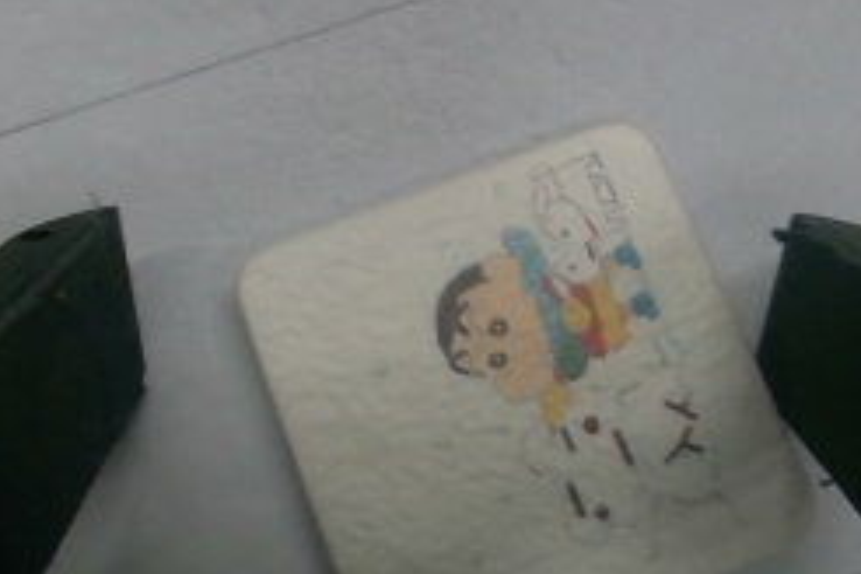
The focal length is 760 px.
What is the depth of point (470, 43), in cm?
10.3
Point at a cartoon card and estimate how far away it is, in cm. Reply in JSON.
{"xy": [523, 407], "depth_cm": 9.4}
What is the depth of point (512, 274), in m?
0.10
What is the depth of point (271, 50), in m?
0.10
